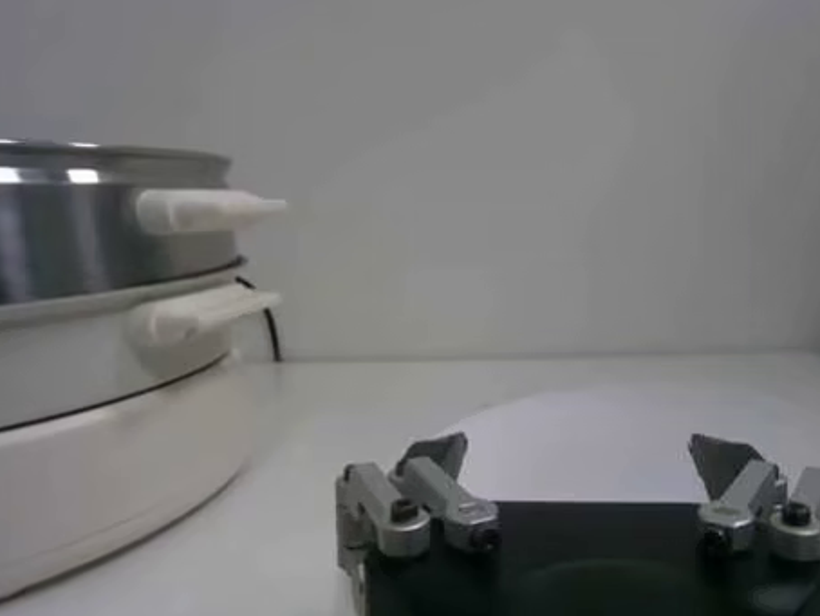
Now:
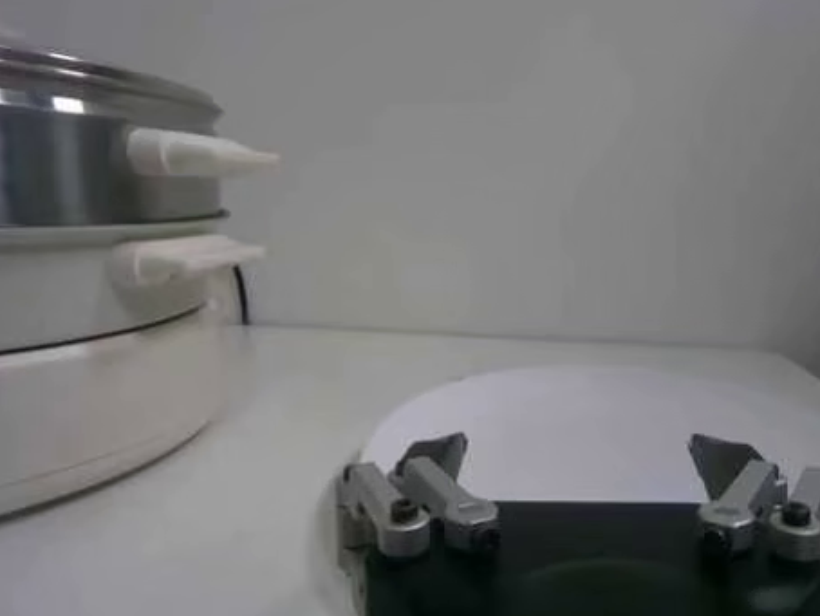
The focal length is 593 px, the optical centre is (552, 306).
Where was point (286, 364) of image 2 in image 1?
[317, 402]
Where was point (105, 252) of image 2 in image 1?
[123, 315]
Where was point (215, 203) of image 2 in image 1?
[231, 253]
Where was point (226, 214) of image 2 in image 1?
[244, 261]
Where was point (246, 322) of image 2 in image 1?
[278, 359]
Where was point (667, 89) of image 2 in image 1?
[679, 94]
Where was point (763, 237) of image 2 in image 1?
[792, 237]
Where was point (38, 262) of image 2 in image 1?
[57, 332]
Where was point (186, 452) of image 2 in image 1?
[218, 503]
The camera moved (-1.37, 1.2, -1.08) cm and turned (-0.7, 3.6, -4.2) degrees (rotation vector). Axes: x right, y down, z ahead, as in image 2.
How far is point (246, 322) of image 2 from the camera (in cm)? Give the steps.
Match in image 1: (278, 359)
Lens distortion: small
Without the rotation = (278, 359) rotated by (0.7, -3.6, 4.2) degrees = (229, 331)
Parallax in x = 229 - 246 = -17 px
Pixels from centre = 229 - 552 = -323 px
Depth = (focal length * move right - pixels from centre * move ahead) / parallax = (593 * (-1.37) - (-323) * (-1.08)) / (-17) = (-812.41 - 348.84) / (-17) = -1161.25 / (-17) = 68.3 cm
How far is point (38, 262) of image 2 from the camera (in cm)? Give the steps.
Match in image 1: (57, 332)
Lens distortion: small
Without the rotation = (57, 332) rotated by (0.7, -3.6, 4.2) degrees = (-10, 286)
Parallax in x = -10 - 38 = -48 px
Pixels from centre = -10 - 552 = -562 px
Depth = (focal length * move right - pixels from centre * move ahead) / parallax = (593 * (-1.37) - (-562) * (-1.08)) / (-48) = (-812.41 - 606.96) / (-48) = -1419.37 / (-48) = 29.6 cm
